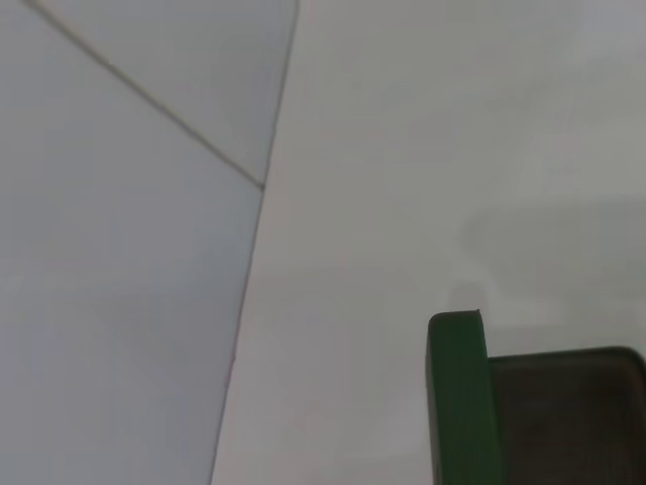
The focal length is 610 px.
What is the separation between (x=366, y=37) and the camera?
498mm

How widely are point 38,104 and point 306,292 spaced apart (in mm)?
197

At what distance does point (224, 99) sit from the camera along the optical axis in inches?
18.14

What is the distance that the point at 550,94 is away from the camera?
370 mm

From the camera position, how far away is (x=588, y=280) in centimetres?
30.9

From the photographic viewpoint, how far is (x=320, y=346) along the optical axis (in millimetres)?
390

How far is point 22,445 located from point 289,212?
0.770 ft

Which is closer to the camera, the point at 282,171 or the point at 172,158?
the point at 172,158

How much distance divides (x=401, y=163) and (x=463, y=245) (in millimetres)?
84

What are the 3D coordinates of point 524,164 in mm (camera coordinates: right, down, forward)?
(121, -47, 360)

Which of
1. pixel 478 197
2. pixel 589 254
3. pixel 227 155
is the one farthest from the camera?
pixel 227 155

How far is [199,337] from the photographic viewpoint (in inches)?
15.69

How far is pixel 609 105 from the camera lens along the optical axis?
34.4 cm

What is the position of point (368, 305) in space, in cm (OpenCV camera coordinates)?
(3.3, 3.7, 38.1)

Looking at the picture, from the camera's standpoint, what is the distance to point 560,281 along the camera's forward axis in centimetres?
31.7

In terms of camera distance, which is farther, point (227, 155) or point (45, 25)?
point (227, 155)

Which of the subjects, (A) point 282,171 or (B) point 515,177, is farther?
(A) point 282,171

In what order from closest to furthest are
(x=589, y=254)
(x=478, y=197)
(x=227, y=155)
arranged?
(x=589, y=254) < (x=478, y=197) < (x=227, y=155)

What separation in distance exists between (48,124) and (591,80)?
30.7 cm

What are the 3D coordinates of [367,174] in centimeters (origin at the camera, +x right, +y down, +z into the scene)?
(3.6, -5.0, 43.0)

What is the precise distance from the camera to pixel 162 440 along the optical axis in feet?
1.19

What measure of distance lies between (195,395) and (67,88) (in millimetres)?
198

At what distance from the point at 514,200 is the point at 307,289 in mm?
146
